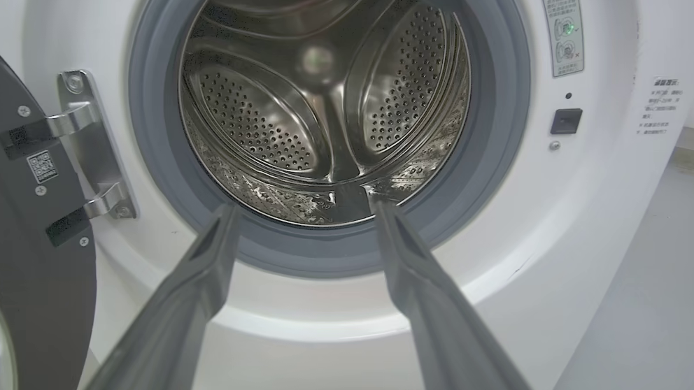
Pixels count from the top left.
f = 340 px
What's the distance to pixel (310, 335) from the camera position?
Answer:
~16.4 inches
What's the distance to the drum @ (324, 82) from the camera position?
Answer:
~25.7 inches
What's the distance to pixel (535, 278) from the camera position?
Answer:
~15.2 inches
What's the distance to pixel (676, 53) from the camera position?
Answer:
~10.9 inches
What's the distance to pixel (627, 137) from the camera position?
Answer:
~12.2 inches
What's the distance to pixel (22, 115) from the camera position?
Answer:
~8.4 inches
